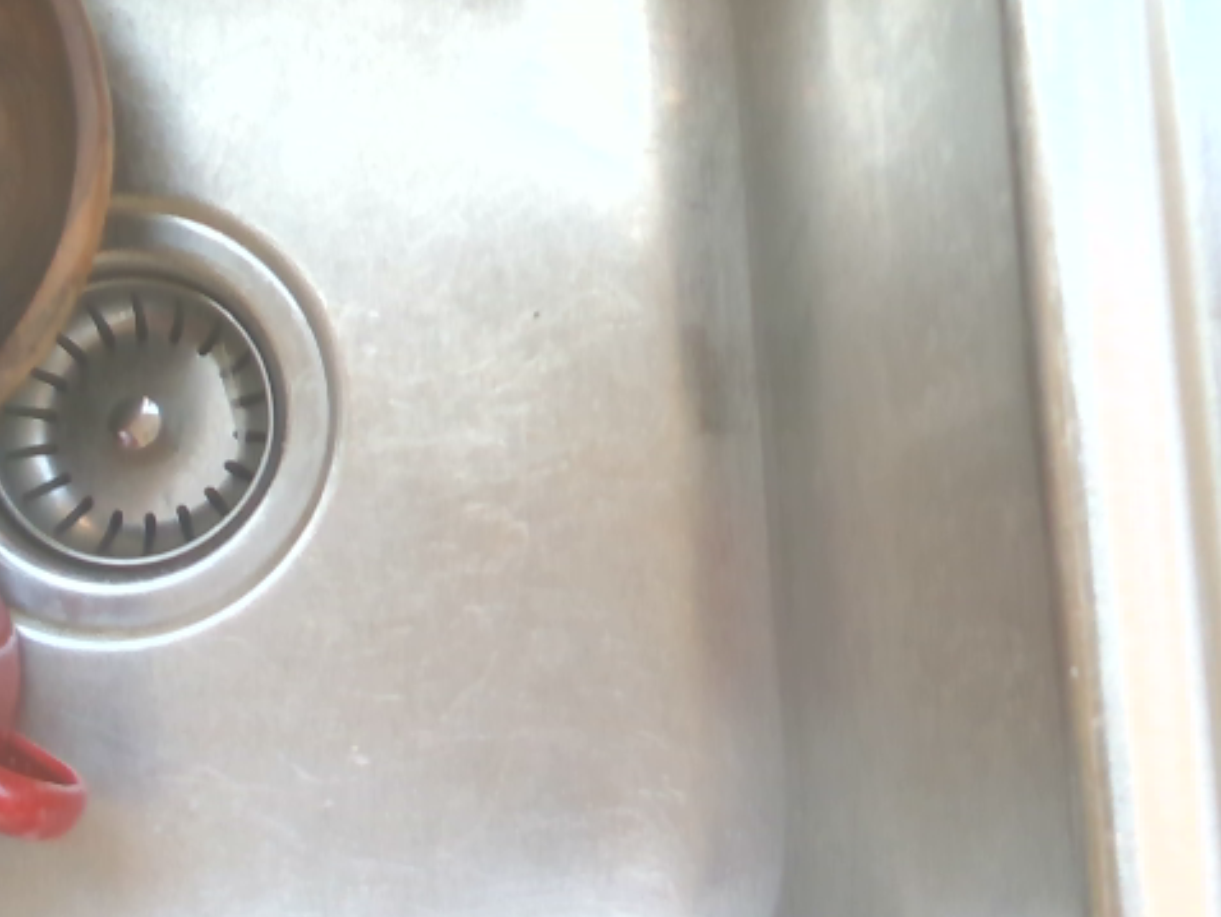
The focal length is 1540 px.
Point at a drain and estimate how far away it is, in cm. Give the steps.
Pixel: (134, 445)
Edge pixels: (55, 549), (232, 318)
Apparent span = sqrt((232 - 55)^2 + (549 - 318)^2) = 291 px
Real span ≈ 7.8 cm
Depth = focal length * real span / apparent span = 1540 * 7.8 / 291 = 41.3 cm
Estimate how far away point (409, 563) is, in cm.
41.4
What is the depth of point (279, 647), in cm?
41.2
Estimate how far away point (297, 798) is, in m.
0.409
